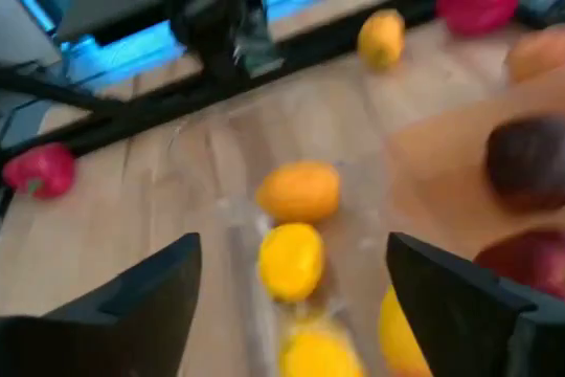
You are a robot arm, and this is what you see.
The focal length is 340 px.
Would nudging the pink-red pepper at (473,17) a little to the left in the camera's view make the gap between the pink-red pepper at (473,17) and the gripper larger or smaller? smaller
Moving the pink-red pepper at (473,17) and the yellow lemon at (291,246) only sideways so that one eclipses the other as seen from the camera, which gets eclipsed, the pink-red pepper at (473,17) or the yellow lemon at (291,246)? the pink-red pepper
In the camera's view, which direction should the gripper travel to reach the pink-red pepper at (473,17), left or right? right
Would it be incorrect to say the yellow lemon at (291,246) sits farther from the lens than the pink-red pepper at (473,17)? yes
